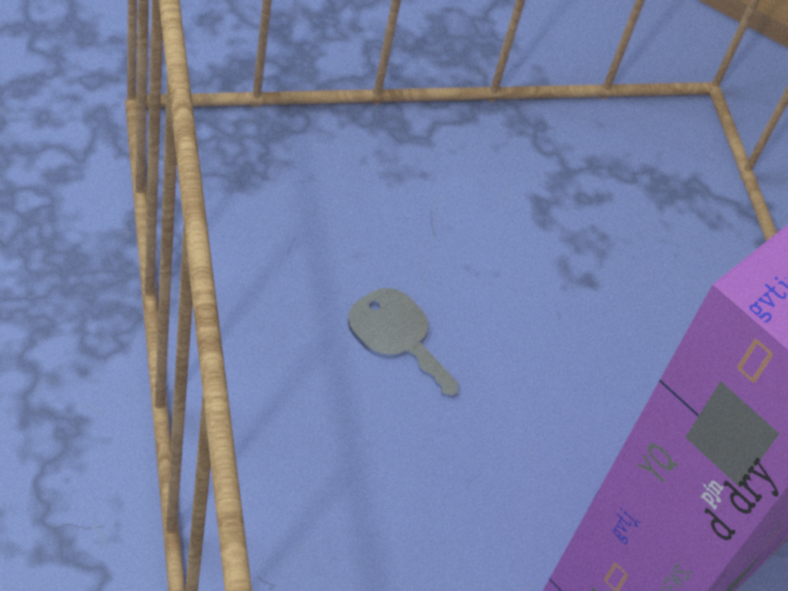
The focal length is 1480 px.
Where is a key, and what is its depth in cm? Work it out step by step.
Pixel: (397, 333)
Edge pixels: (362, 297), (457, 393)
Span in pixels = √((457 − 362)² + (393 − 297)²) = 135 px
Physical span ≈ 5.0 cm
Depth = focal length × physical span / span in pixels = 1480 × 5.0 / 135 = 54.8 cm
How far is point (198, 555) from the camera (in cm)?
37.5
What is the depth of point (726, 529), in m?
0.373
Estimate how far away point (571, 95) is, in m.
0.605
